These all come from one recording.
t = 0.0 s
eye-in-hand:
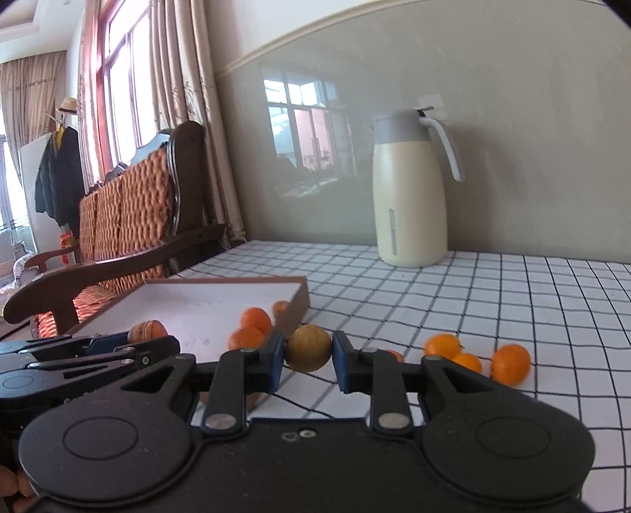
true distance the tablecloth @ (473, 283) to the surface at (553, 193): 26.6 cm
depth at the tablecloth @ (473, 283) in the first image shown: 39.3 cm
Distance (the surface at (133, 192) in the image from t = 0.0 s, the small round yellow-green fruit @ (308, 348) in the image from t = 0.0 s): 107.7 cm
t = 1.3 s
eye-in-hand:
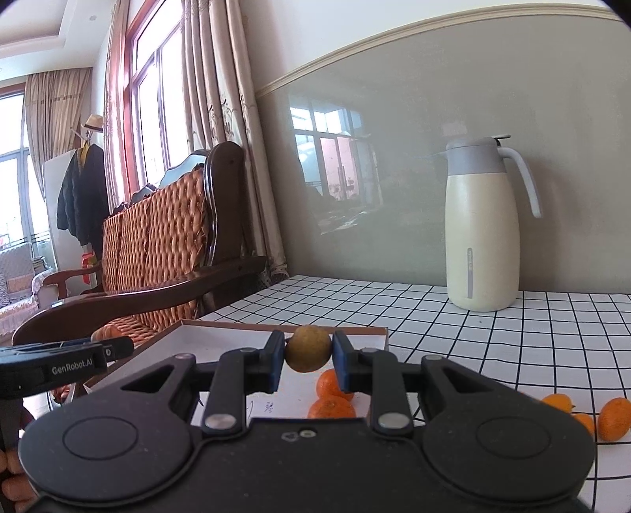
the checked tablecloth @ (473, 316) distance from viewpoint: 40.2 cm
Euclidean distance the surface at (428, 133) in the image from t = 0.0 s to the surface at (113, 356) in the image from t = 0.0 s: 50.8 cm
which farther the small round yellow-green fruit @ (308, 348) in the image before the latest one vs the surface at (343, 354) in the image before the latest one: the small round yellow-green fruit @ (308, 348) in the image before the latest one
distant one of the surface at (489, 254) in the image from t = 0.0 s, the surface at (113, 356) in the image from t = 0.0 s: the surface at (489, 254) in the image from t = 0.0 s
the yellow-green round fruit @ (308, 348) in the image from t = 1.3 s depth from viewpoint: 12.2 cm
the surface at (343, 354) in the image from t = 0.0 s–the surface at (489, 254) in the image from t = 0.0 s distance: 50.4 cm
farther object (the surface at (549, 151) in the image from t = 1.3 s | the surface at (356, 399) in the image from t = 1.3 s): the surface at (549, 151) in the image from t = 1.3 s
